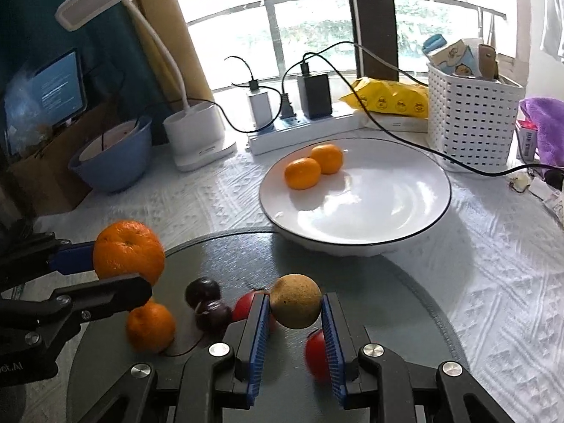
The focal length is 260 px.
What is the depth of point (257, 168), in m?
0.332
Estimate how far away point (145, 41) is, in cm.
29.0
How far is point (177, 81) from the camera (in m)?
0.351
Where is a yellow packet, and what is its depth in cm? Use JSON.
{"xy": [384, 97], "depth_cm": 33.0}
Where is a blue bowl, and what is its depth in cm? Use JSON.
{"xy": [113, 168], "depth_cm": 31.5}
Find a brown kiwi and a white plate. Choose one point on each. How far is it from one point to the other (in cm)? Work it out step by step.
Brown kiwi: pixel (294, 295), depth ≈ 11.3 cm
White plate: pixel (389, 191), depth ≈ 24.5 cm
Offset across the image ≈ 11.5 cm
Depth offset = 24.5 − 11.3 = 13.2 cm
Distance = √(offset across the image² + depth offset²) = √(11.5² + 13.2²) = 17.5 cm
